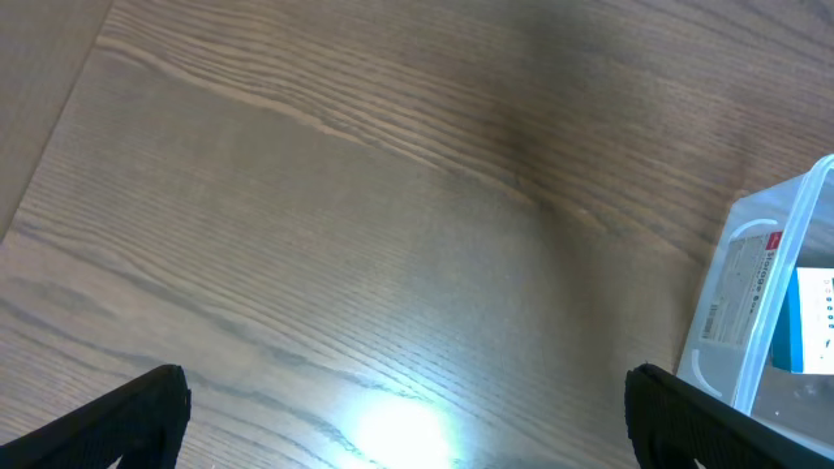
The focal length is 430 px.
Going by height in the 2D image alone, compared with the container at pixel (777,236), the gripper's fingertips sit lower.
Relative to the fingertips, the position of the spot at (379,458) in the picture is lower.
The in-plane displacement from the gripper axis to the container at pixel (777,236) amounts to 24.2 cm right and 5.3 cm down.
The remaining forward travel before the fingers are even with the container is 18.3 cm.
